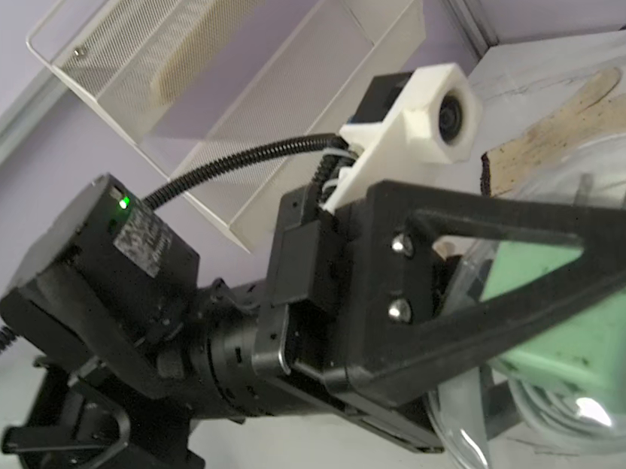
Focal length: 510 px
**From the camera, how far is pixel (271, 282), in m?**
0.165

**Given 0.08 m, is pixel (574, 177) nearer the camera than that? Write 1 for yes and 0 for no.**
0

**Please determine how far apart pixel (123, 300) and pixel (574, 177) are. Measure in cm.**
15.9

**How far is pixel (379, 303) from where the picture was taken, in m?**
0.150

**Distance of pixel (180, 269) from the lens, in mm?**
208

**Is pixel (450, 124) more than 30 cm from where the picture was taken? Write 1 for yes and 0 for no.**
0

